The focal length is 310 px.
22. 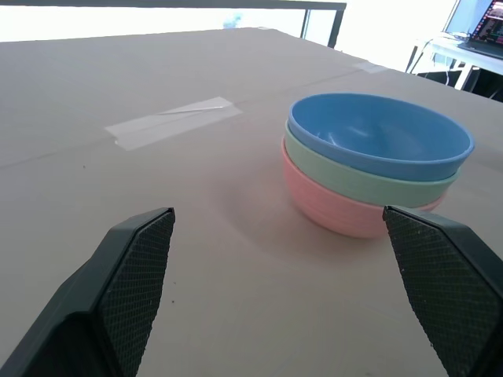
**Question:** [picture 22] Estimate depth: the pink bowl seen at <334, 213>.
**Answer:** approximately 0.216 m

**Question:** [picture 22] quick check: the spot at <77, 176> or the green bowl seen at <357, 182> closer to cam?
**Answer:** the green bowl seen at <357, 182>

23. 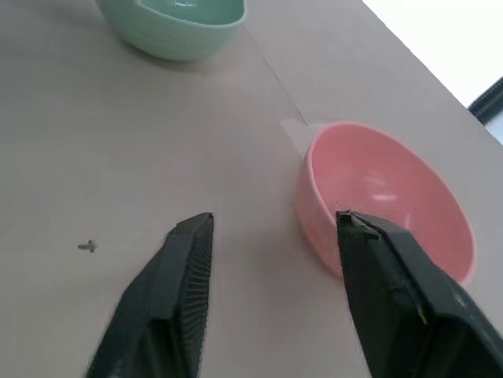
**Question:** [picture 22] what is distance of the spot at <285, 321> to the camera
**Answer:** approximately 0.191 m

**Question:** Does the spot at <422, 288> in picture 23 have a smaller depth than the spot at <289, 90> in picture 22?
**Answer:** yes

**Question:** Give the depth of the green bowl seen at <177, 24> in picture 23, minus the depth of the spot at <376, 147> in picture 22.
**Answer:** -0.057 m

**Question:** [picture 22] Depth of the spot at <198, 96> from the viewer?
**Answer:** approximately 0.454 m

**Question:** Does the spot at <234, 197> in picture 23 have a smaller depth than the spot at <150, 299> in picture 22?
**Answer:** no

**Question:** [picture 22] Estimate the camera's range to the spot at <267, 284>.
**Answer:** approximately 0.212 m

